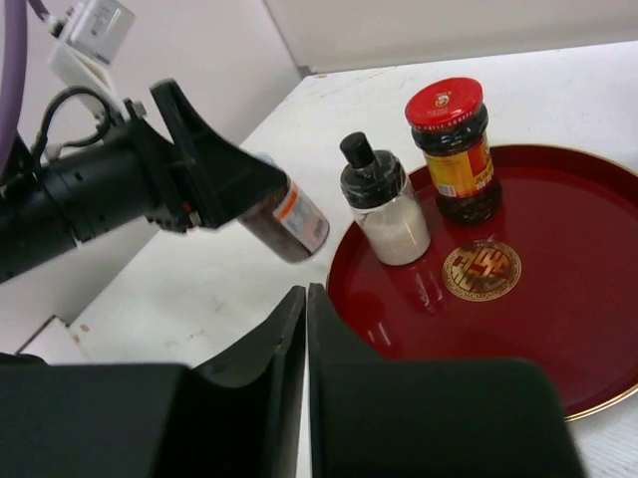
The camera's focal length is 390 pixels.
Input: How big is the gap between the gripper tips and the red-cap jar at (446, 115)? In centimeters, please. Leave out the unit.
Output: 23.7
Input: Relative to the hand, does the tray at (532, 284) fall on the left or right?
Output: right
Input: tcp to the tray at (532, 284) along the approach axis, how far
In centimeters, please. Leave out the unit.
Output: 10.7
